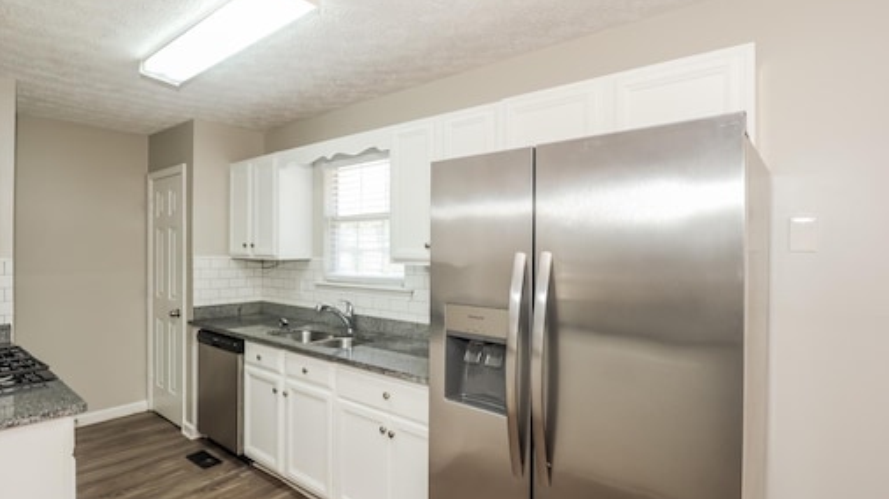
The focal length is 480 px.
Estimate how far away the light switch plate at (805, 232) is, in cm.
176.2
